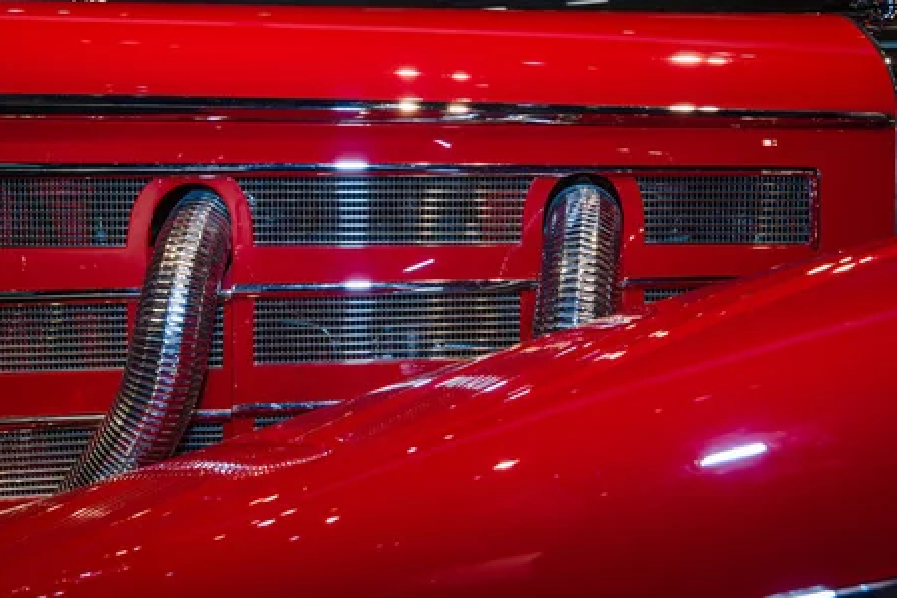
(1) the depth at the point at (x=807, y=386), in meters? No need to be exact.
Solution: About 1.50m.
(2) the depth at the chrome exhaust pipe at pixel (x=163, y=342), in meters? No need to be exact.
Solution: About 2.09m.
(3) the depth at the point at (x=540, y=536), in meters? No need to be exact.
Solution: About 1.47m.
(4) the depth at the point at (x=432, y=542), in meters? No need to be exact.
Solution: About 1.48m.
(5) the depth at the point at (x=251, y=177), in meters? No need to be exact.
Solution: About 2.18m.
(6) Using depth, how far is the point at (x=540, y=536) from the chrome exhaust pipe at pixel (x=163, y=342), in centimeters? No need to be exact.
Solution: About 75cm.
